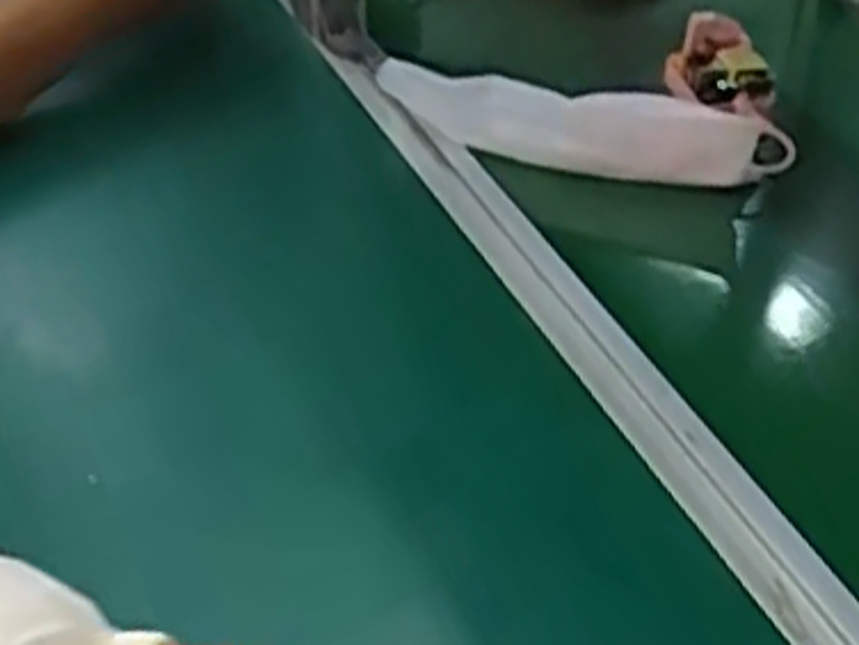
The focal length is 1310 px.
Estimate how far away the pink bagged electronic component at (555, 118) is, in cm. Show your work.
Edges: (381, 89), (794, 142)
Physical size ≈ 25.8 cm
Size in pixels = sqrt((794 - 381)^2 + (142 - 89)^2) = 416 px
Depth = focal length * physical size / size in pixels = 1310 * 25.8 / 416 = 81.2 cm
